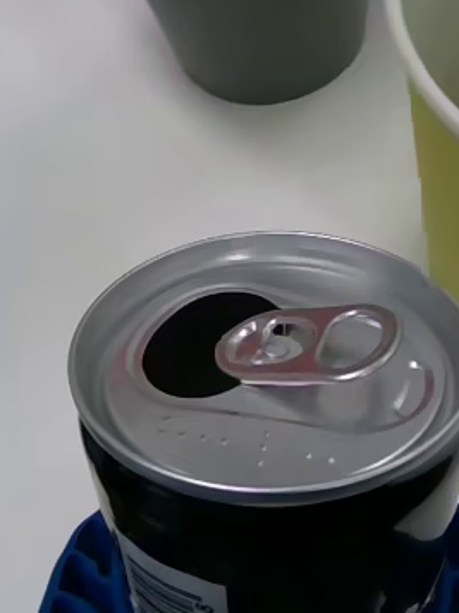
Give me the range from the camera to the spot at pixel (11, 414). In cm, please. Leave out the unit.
43.7
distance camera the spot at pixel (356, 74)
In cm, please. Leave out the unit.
50.2
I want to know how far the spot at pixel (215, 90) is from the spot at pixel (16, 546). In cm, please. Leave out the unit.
34.2
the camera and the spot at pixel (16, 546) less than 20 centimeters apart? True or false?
false
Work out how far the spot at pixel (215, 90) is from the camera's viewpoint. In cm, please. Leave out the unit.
51.3
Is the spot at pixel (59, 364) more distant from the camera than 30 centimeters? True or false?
true
